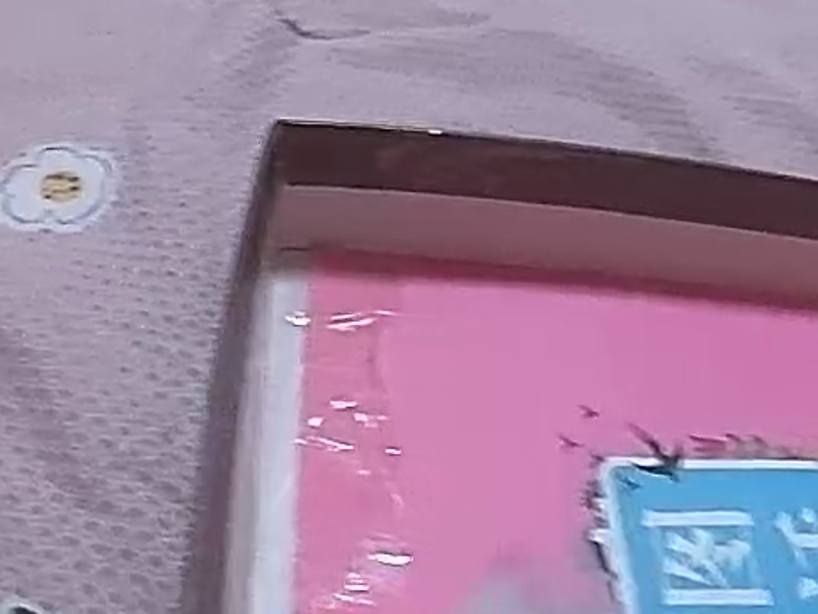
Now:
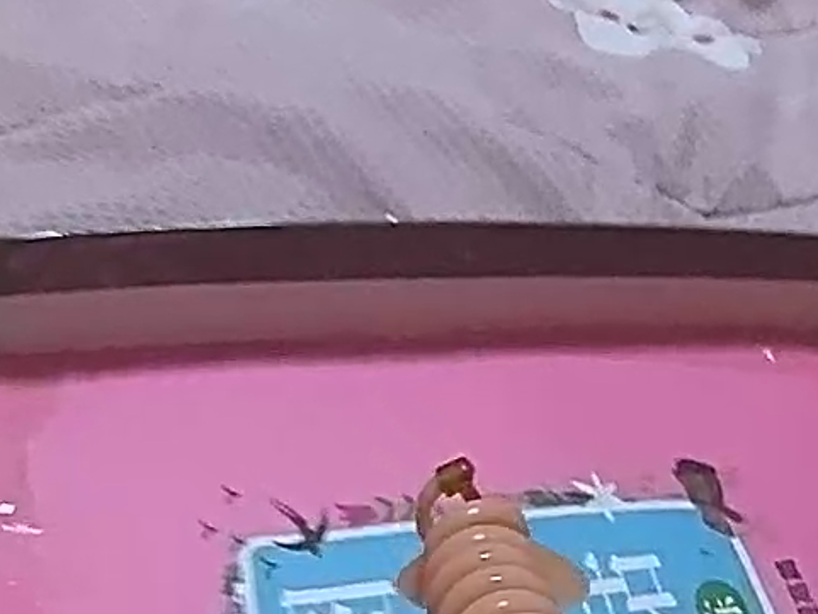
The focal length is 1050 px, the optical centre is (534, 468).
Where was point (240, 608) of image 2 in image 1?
[603, 522]
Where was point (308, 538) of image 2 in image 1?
[665, 463]
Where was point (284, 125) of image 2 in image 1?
[615, 72]
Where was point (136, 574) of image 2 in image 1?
[497, 478]
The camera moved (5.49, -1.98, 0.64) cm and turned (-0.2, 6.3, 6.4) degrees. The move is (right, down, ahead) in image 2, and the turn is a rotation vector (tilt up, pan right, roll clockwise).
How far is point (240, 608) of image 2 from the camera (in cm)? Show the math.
Match in image 1: (603, 522)
Lens distortion: too large to triangulate
Depth ≈ 22.0 cm
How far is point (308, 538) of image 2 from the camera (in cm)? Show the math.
Match in image 1: (665, 463)
Lens distortion: small
With the camera's turn undone = (665, 463) rotated by (0.2, -6.3, -6.4) degrees = (548, 451)
Disparity in x = 548 - 308 = 240 px
Pixels from centre = 548 - 534 = 14 px
Depth = (focal length × move right - pixels from centre × move ahead) / disparity = (1050 × 5.49 - 14 × 0.64) / 240 = (5764.5 - 8.96) / 240 = 5755.54 / 240 = 24.0 cm
